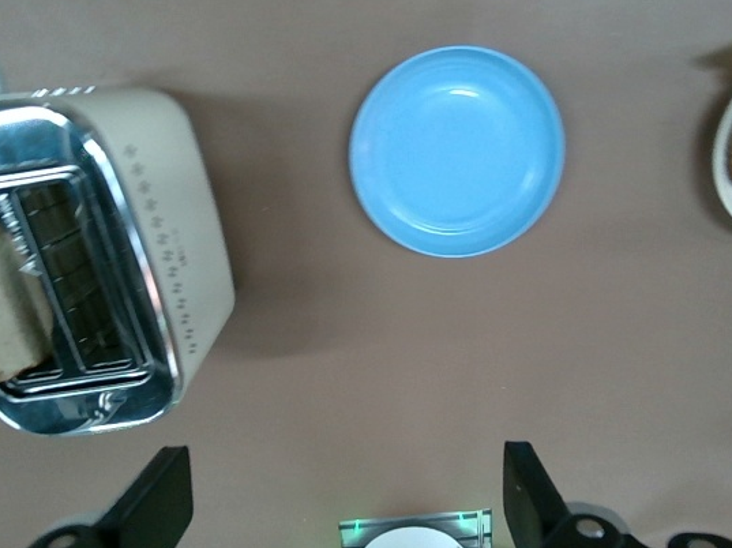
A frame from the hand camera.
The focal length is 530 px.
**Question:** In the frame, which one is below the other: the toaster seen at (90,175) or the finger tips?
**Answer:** the finger tips

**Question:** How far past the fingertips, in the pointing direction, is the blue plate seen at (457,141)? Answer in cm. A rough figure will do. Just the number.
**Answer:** 36

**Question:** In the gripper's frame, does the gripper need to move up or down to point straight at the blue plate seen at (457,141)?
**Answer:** up

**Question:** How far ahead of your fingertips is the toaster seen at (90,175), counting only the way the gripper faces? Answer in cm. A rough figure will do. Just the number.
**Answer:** 18

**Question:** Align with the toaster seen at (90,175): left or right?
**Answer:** left

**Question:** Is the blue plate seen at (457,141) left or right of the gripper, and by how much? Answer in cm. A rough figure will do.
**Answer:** right by 8

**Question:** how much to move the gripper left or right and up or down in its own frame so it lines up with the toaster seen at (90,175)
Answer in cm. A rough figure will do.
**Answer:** left by 18, up by 10

